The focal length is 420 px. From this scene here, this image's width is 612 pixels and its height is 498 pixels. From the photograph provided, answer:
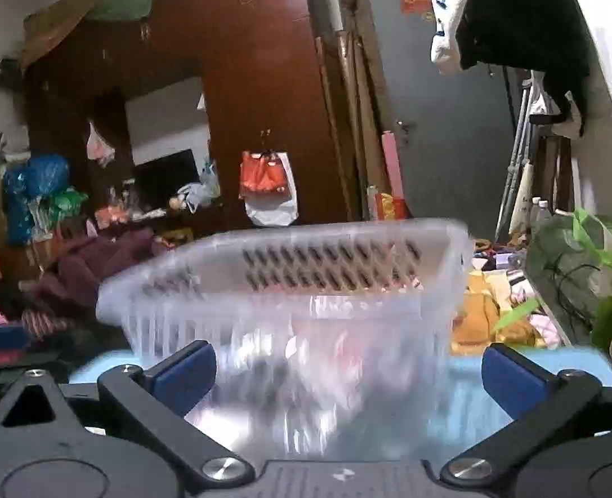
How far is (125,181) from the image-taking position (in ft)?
10.48

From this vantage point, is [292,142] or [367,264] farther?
[292,142]

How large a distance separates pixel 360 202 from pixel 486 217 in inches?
31.84

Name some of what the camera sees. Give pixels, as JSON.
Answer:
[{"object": "blue bench", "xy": [479, 401]}, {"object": "clear plastic basket", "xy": [288, 298]}]

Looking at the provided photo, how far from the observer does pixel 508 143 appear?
7.697 ft

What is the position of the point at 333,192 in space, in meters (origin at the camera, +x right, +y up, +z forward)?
(0.154, 0.323, 2.406)

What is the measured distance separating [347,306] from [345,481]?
0.531 feet

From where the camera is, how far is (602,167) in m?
1.00

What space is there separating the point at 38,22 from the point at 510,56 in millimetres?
3780

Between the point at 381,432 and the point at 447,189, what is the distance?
2470mm

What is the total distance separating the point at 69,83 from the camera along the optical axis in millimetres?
2803

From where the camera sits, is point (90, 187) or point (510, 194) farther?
point (90, 187)

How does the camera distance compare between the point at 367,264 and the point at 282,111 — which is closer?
the point at 367,264

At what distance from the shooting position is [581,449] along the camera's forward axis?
4.9cm

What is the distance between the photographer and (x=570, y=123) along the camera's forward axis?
3.498ft

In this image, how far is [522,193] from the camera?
5.125 feet

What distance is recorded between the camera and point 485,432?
0.26 m

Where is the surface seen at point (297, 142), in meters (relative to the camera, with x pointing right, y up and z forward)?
(-0.055, 0.620, 2.394)
